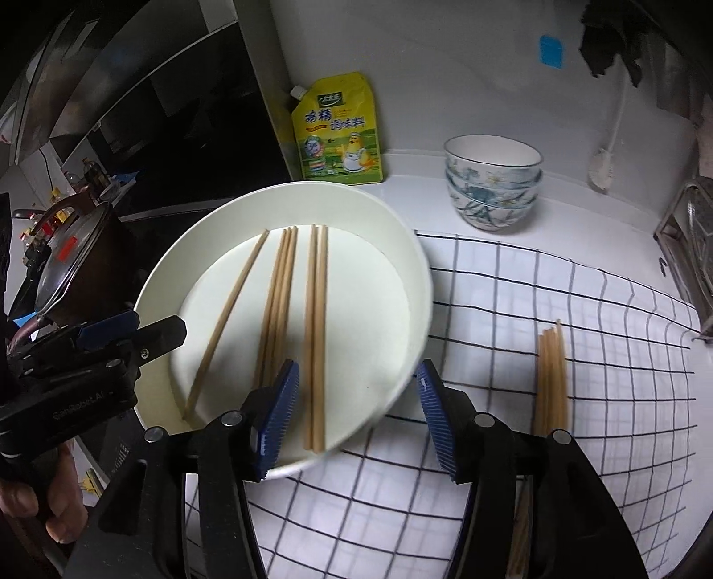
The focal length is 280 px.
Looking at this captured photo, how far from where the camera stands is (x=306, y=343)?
230mm

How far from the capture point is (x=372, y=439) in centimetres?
20.5

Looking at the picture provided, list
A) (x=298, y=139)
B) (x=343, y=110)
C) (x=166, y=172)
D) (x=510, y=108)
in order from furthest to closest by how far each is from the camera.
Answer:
(x=166, y=172)
(x=298, y=139)
(x=343, y=110)
(x=510, y=108)

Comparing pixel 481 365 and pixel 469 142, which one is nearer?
pixel 481 365

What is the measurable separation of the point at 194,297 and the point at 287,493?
9.39 inches

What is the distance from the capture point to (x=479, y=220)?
284 mm

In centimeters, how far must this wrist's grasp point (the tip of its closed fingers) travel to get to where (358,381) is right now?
8.5

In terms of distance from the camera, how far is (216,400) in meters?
0.214

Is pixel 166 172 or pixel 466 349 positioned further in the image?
pixel 166 172

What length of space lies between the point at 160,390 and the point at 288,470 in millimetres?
174

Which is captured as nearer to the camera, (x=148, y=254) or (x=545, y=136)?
(x=545, y=136)

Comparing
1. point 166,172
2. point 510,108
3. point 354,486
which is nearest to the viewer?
point 354,486

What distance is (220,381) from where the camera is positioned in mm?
224

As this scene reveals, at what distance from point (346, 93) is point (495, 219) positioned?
265 millimetres

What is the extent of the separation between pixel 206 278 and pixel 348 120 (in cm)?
28.7

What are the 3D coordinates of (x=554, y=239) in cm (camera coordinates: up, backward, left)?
(8.7, -29.1, -26.4)

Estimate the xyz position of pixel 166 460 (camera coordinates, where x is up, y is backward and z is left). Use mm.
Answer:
(-45, -55, 55)

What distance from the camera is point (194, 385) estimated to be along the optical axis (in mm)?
223

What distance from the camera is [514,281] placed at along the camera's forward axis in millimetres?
256

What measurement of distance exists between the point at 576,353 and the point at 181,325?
0.336 meters

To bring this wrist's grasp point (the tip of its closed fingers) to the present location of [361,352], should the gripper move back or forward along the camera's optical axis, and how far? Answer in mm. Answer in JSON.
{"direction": "forward", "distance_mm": 94}

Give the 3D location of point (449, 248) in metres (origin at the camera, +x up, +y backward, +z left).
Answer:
(0.060, -0.280, -0.099)

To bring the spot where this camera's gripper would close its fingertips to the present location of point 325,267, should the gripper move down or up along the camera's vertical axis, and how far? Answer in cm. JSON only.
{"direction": "up", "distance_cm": 7.3}

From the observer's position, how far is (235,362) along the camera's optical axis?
234 mm

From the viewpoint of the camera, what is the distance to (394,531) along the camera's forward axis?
6.25 inches

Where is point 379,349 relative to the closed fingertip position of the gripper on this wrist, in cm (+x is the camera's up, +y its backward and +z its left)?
(-0.1, -9.3, -1.7)

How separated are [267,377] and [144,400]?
0.120m
